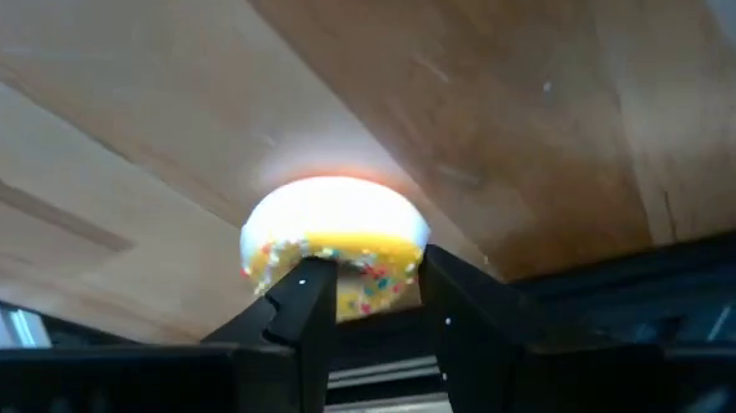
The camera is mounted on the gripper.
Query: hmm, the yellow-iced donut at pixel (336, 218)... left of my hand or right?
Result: left
